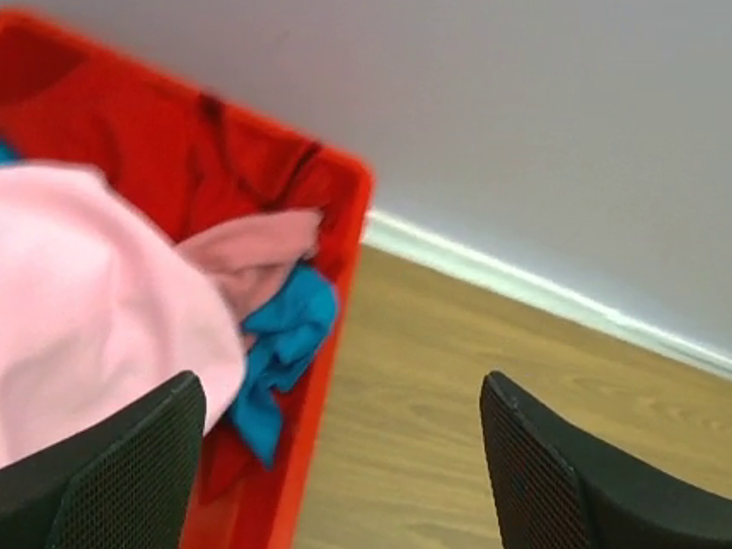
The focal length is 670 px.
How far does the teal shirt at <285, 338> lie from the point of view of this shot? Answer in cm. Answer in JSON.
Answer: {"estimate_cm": 41.2}
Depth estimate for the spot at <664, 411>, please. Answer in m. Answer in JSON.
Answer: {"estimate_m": 0.640}
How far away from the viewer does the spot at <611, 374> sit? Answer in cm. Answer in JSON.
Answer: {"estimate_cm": 63.6}
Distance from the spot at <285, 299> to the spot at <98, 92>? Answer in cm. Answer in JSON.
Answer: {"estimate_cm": 16.9}
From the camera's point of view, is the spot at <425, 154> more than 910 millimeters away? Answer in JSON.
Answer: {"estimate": false}
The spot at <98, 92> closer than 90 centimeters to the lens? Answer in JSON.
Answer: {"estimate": true}
